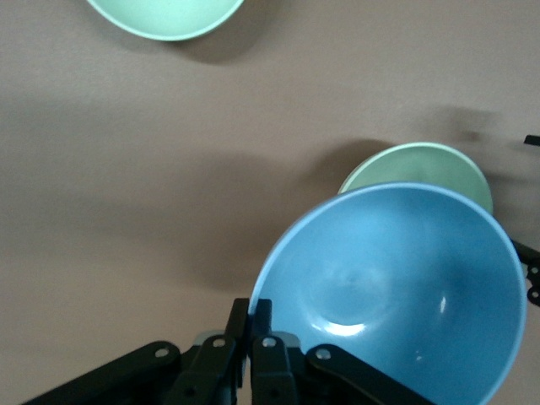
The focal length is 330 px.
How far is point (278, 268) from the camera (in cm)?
17.2
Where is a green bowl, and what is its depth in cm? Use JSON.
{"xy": [426, 162], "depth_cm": 28.5}
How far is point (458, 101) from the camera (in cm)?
29.6
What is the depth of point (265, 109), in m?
0.29
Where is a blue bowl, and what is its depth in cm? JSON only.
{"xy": [398, 273], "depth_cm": 18.5}
